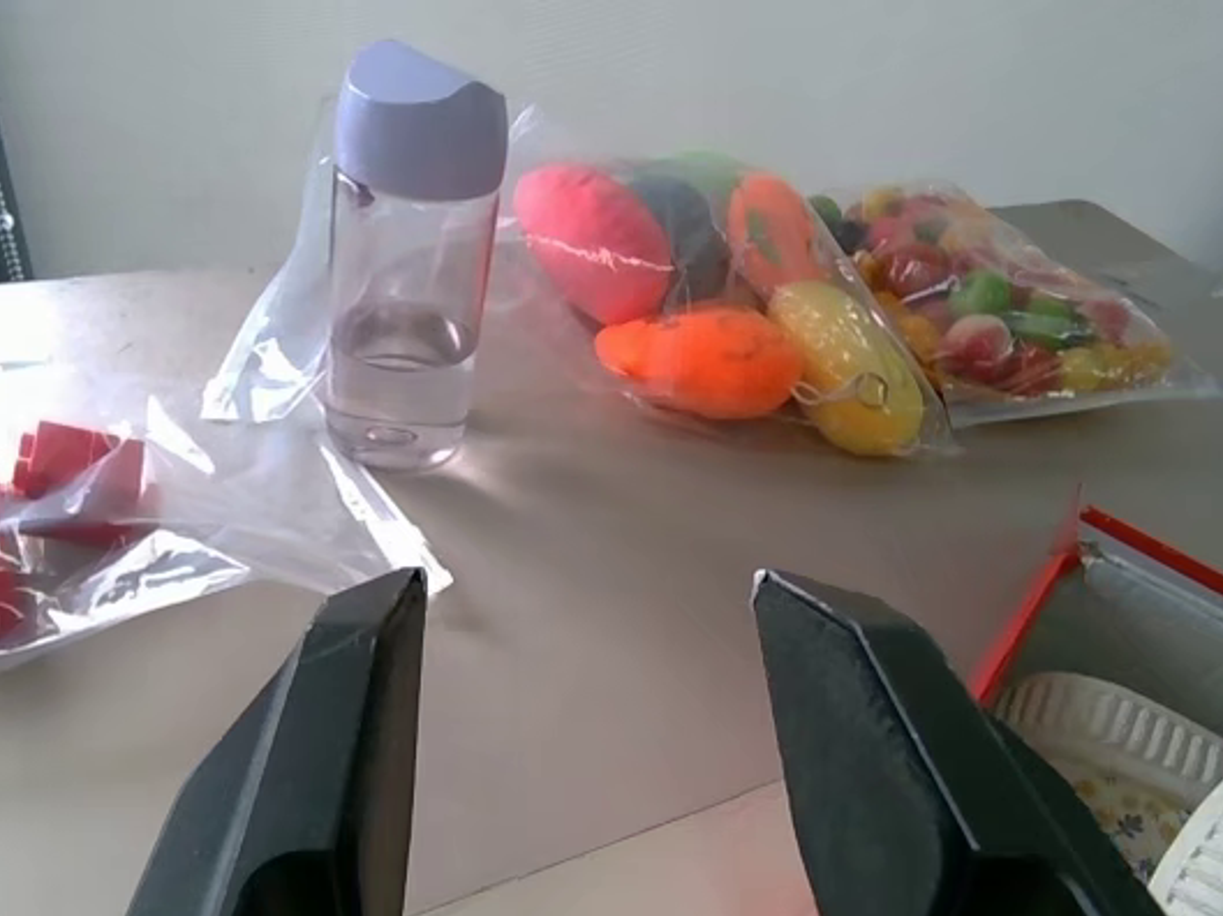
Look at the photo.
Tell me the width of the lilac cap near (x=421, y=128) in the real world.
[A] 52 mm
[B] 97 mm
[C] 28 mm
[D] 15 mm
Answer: A
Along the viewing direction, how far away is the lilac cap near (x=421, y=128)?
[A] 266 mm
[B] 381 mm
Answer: A
